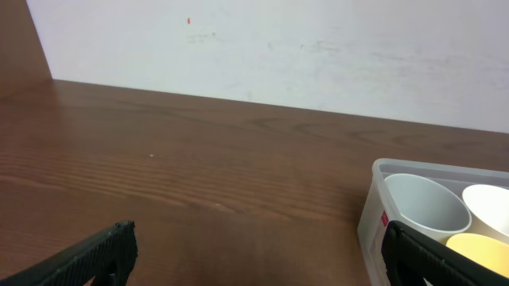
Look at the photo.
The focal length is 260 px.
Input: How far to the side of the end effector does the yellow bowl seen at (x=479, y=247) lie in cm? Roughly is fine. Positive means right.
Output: 18
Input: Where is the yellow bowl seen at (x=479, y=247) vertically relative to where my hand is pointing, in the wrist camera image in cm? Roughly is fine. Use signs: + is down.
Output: 9
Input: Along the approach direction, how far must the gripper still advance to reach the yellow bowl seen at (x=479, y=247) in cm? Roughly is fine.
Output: 8
